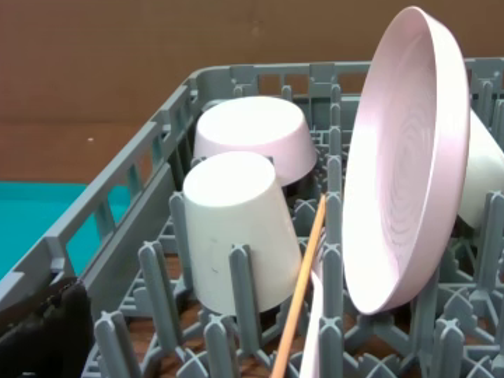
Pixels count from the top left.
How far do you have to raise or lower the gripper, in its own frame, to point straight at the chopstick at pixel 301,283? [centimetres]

Shift 13.7 centimetres down.

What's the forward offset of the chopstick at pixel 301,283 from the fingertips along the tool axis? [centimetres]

Close to 15.6 centimetres.

